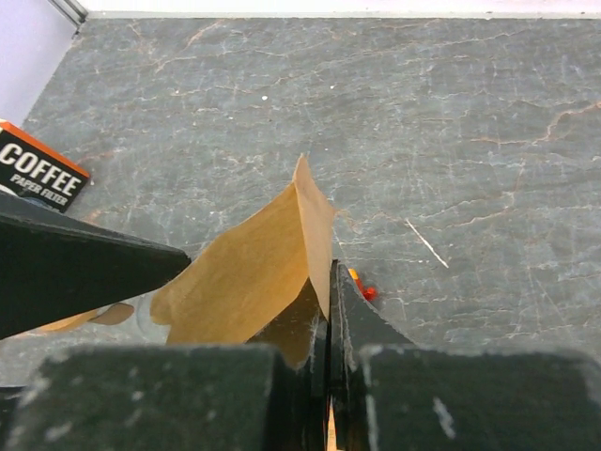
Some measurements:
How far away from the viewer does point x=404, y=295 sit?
Roughly 40 cm.
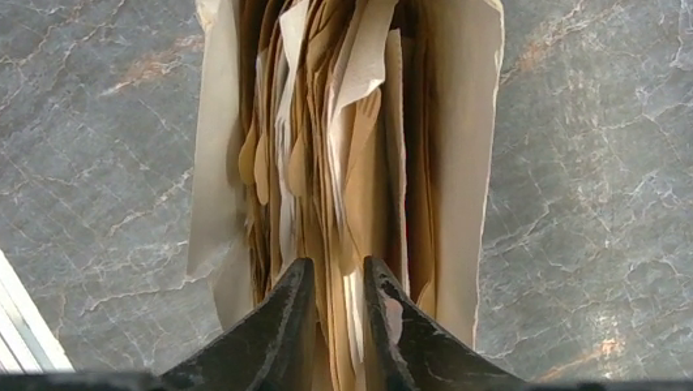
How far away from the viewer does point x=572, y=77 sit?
Roughly 24 cm.
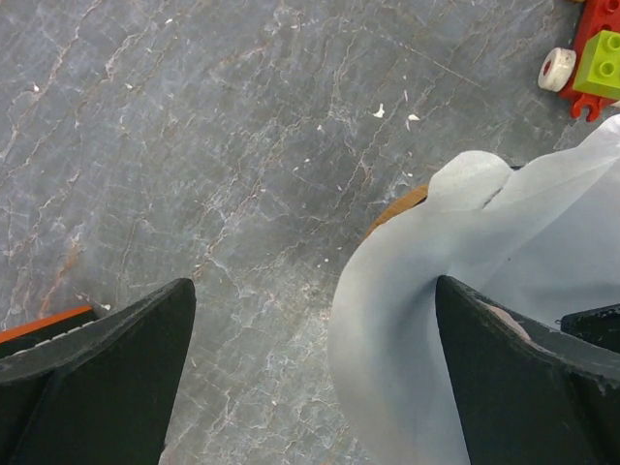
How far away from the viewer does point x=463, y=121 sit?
Roughly 31 cm.
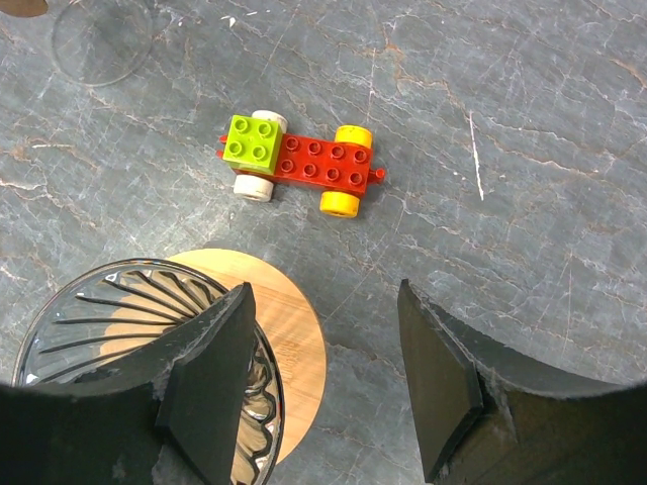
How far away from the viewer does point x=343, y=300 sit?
Roughly 32 cm.
